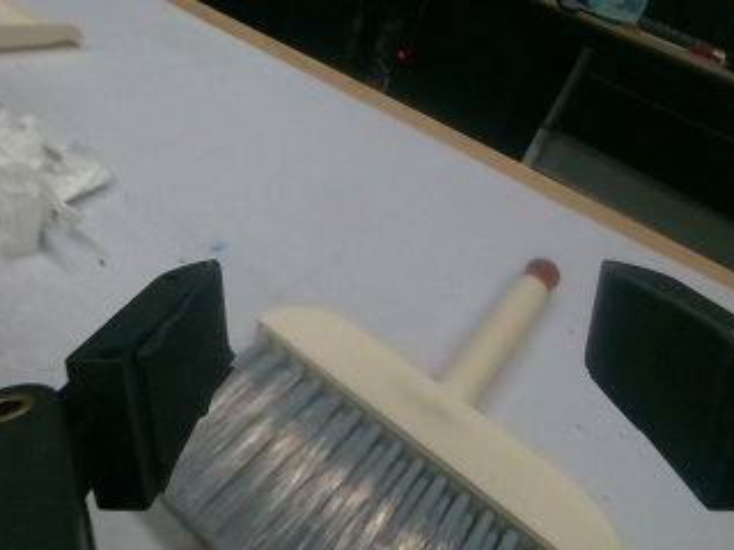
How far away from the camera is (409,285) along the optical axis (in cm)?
28.6

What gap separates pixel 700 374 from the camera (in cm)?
7.2

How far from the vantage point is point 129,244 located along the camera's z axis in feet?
0.813

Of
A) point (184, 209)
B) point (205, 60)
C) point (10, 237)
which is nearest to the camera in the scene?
point (10, 237)

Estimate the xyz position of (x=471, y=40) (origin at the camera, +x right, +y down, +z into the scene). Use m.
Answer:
(0.363, -0.820, 1.730)

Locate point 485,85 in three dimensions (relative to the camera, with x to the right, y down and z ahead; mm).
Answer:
(413, -663, 1740)

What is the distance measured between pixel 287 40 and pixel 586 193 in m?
1.093

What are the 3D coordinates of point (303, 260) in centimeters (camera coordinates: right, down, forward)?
(-3.5, -0.8, 27.7)

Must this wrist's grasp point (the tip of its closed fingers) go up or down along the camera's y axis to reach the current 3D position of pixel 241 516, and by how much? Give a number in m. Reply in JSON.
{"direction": "down", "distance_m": 0.074}

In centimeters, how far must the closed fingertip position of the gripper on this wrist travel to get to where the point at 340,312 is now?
14.3

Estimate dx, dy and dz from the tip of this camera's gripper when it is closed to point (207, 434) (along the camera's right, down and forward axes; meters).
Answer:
(-0.068, 0.053, 0.072)

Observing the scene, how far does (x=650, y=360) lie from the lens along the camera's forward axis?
0.266ft

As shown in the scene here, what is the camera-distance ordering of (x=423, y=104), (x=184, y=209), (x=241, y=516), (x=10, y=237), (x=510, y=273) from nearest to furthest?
(x=241, y=516)
(x=10, y=237)
(x=184, y=209)
(x=510, y=273)
(x=423, y=104)

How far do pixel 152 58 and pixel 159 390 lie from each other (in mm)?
439

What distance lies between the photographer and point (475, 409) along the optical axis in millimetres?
227

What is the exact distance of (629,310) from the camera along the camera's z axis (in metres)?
0.085

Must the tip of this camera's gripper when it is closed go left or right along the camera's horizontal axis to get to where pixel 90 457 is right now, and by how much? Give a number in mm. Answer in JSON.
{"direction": "left", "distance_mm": 44}

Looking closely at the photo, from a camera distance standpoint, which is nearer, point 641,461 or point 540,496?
point 540,496

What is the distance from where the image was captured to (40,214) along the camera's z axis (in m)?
0.237

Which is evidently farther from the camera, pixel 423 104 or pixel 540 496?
pixel 423 104

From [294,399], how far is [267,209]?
0.138 meters

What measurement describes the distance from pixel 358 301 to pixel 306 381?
62 mm

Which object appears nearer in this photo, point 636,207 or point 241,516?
point 241,516

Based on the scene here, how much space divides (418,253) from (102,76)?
0.912 ft

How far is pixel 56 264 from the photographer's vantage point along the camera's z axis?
224 millimetres

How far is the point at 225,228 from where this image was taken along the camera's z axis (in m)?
0.279

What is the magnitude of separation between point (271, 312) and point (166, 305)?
0.519 ft
